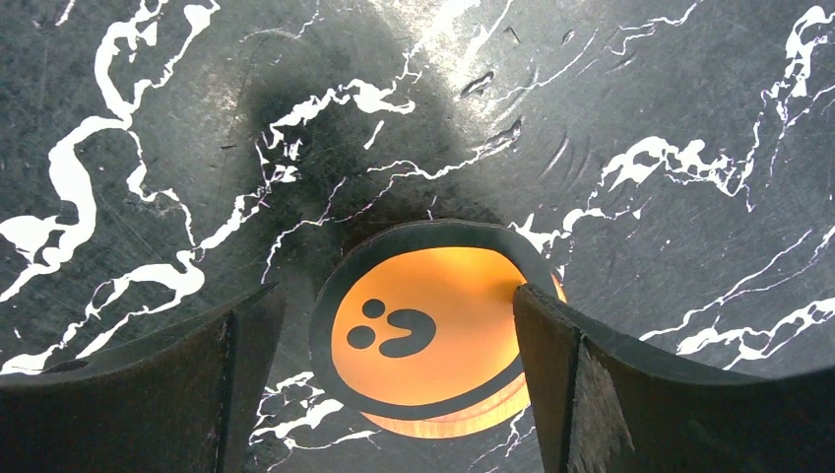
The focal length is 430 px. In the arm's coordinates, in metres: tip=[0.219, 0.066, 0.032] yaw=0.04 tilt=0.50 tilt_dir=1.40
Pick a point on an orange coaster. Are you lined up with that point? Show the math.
Orange coaster: at (416, 360)
Going straight down, the gripper lands at: (395, 291)
Gap right in the image ~ 0.006 m
Gap up in the image ~ -0.028 m
Image right, in the arm's axes = (cos(yaw), sin(yaw)) = (cos(0.04), sin(0.04)) = (0.999, 0.040)
Image up, in the arm's axes = (-sin(yaw), cos(yaw)) = (-0.040, 0.999)
Move = gap right * image right + gap up * image up = 0.006 * (0.999, 0.040) + (-0.028) * (-0.040, 0.999) = (0.007, -0.028) m
New position = tip + move = (0.219, 0.066) + (0.007, -0.028) = (0.226, 0.038) m
Distance to move = sqrt(0.007**2 + (-0.028)**2) = 0.029 m
Lined up (within 0.02 m)? 0.029 >= 0.02, so no
